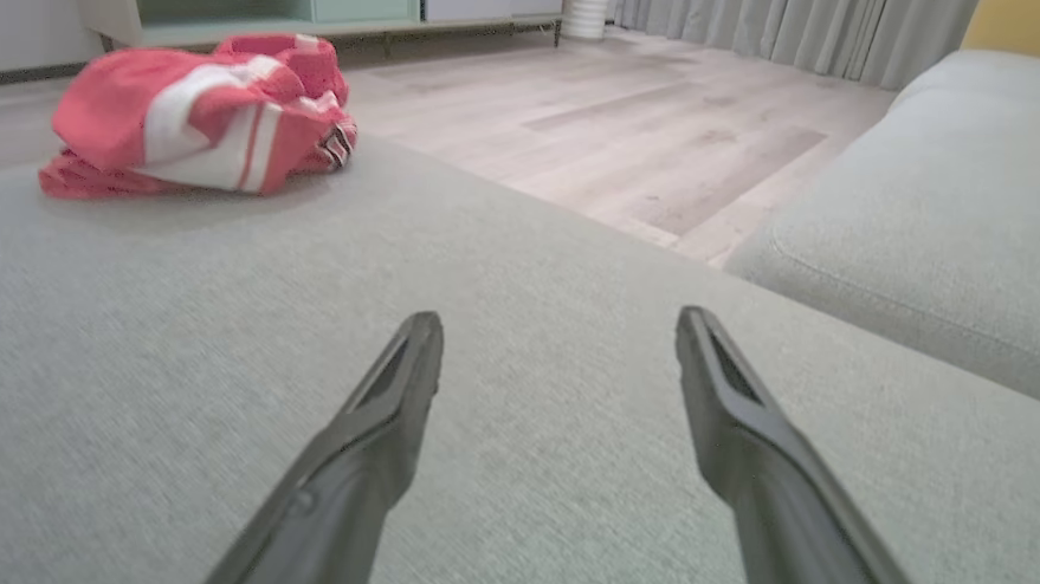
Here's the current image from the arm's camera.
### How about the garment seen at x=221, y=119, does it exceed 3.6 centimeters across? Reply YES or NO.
YES

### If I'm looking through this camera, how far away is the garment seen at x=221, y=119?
Close to 334 millimeters.

